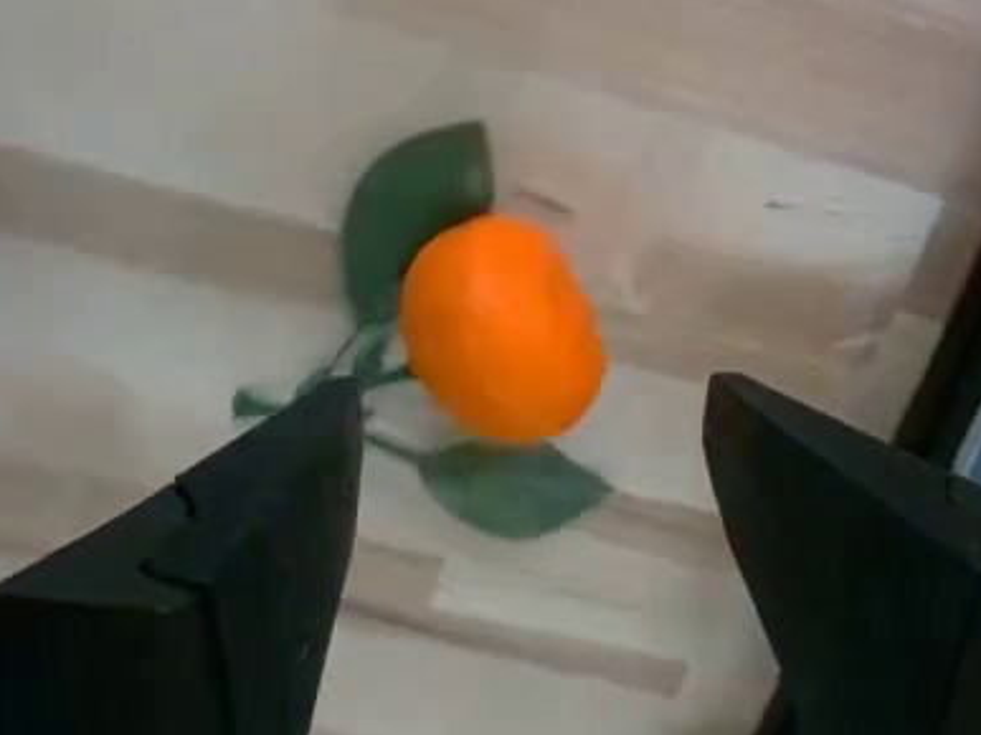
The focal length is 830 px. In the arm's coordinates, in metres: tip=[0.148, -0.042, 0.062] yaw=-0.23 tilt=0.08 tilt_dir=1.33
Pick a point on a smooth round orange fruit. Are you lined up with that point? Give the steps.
Smooth round orange fruit: at (498, 318)
Where the gripper would land: (533, 320)
Offset right in the image ≈ -0.006 m
Offset up in the image ≈ 0.001 m
Image right, in the arm's axes = (cos(yaw), sin(yaw)) = (cos(-0.23), sin(-0.23)) = (0.974, -0.228)
Image up, in the arm's axes = (-sin(yaw), cos(yaw)) = (0.228, 0.974)
Move = offset right × image right + offset up × image up = -0.006 × (0.974, -0.228) + 0.001 × (0.228, 0.974) = (-0.006, 0.002) m
Target = tip + move = (0.148, -0.042) + (-0.006, 0.002) = (0.142, -0.040) m
Distance to move = √((-0.006)² + 0.002²) = 0.006 m
Lined up (within 0.02 m)? 0.006 < 0.02, so yes
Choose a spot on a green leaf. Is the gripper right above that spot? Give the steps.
Green leaf: at (424, 191)
Where the gripper would land: (533, 320)
Offset right in the image ≈ -0.021 m
Offset up in the image ≈ 0.018 m
Image right, in the arm's axes = (cos(yaw), sin(yaw)) = (cos(-0.23), sin(-0.23)) = (0.974, -0.228)
Image up, in the arm's axes = (-sin(yaw), cos(yaw)) = (0.228, 0.974)
Move = offset right × image right + offset up × image up = -0.021 × (0.974, -0.228) + 0.018 × (0.228, 0.974) = (-0.016, 0.022) m
Target = tip + move = (0.148, -0.042) + (-0.016, 0.022) = (0.132, -0.020) m
Distance to move = √((-0.016)² + 0.022²) = 0.027 m
Lined up (within 0.02 m)? 0.027 ≥ 0.02, so no
